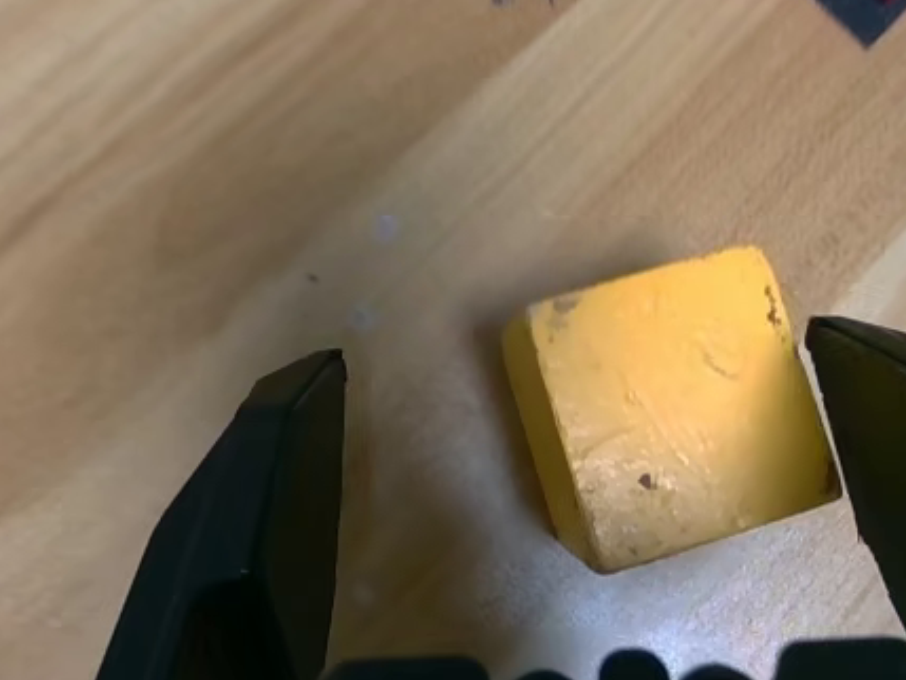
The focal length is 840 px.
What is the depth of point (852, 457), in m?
0.112
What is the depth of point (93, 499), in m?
0.152
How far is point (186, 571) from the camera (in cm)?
7.8
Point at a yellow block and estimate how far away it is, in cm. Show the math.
Position in the image: (662, 389)
Edges: (628, 278), (708, 541)
Span in the image = √((708 - 628)² + (541 - 278)²) = 275 px
Physical span ≈ 4.0 cm
Depth = focal length × physical span / span in the image = 840 × 4.0 / 275 = 12.2 cm
